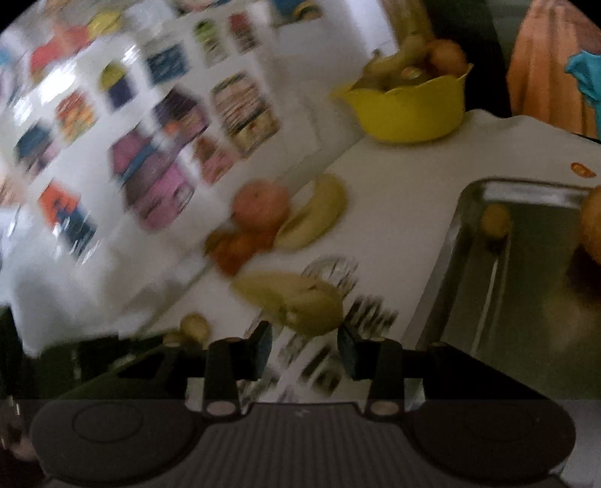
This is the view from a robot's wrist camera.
Q1. Length of the straight line joining point (229, 122) and the metal tray located at (451, 240)?
a. 16.2 centimeters
b. 9.5 centimeters
c. 27.4 centimeters
A1. c. 27.4 centimeters

Q2. How far is the metal tray located at (451, 240) from me, looking through this camera?
a. 31.3 centimeters
b. 20.0 centimeters
c. 12.8 centimeters
d. 8.2 centimeters
A2. b. 20.0 centimeters

Q3. Between point (229, 122) and the banana located at (293, 300), which is nearer the lens?
a. the banana located at (293, 300)
b. point (229, 122)
A3. a. the banana located at (293, 300)

Q4. Tell which is farther away: point (435, 297) or point (198, 297).
a. point (198, 297)
b. point (435, 297)
A4. a. point (198, 297)

Q5. For this photo, is point (221, 162) or point (228, 352) closer to the camera?
a. point (221, 162)
b. point (228, 352)
A5. b. point (228, 352)

Q6. what is distance of point (134, 114) to the camera
a. 10.5 centimeters
b. 4.9 centimeters
c. 2.3 centimeters
d. 22.3 centimeters
A6. d. 22.3 centimeters

Q7. Estimate the camera's range to point (114, 264).
a. 6.4 centimeters
b. 3.2 centimeters
c. 25.2 centimeters
d. 12.7 centimeters
A7. c. 25.2 centimeters

Q8. Distance from the banana located at (293, 300) to point (228, 352)?
a. 2.5 centimeters
b. 11.4 centimeters
c. 5.3 centimeters
d. 1.1 centimeters
A8. c. 5.3 centimeters

